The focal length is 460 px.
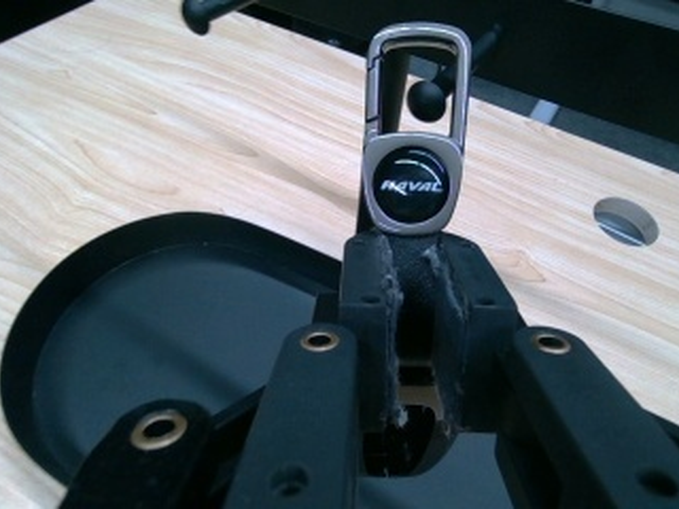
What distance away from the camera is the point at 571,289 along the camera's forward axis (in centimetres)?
29.6

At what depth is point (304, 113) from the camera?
38.8cm

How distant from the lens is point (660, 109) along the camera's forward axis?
0.10 metres

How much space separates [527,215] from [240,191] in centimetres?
21.0

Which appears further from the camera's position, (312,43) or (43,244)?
(312,43)

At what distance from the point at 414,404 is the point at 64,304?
23.7cm

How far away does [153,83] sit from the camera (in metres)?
0.40

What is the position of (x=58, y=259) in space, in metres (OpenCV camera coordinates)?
(-0.169, 0.003, 0.289)

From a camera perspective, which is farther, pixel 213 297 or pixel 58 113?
pixel 58 113

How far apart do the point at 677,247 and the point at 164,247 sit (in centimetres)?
36.0

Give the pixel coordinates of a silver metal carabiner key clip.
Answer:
[416,136]

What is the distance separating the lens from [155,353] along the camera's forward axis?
25.6 centimetres

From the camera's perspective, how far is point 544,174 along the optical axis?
362 mm

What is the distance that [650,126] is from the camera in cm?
11.0

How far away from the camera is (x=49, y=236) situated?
0.30 metres

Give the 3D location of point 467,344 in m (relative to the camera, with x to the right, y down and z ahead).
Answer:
(0.022, 0.015, 0.076)

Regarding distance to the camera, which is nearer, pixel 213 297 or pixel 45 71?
pixel 213 297
